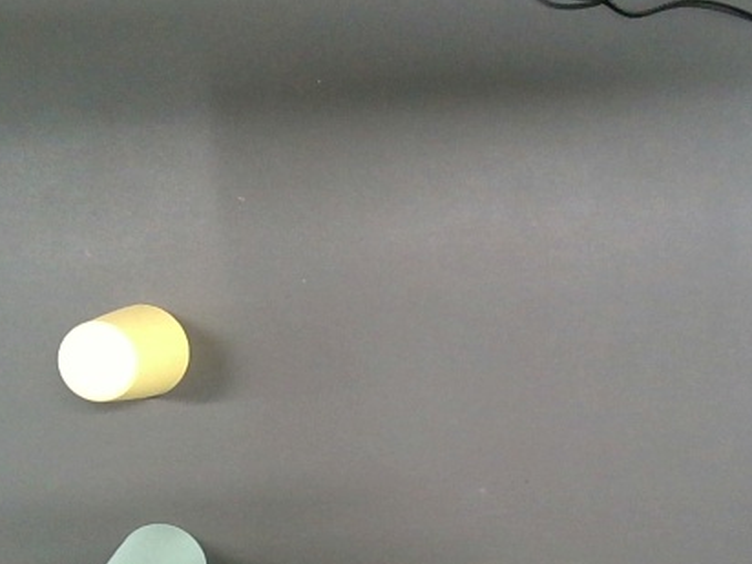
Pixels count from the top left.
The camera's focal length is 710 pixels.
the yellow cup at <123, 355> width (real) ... 0.065 m
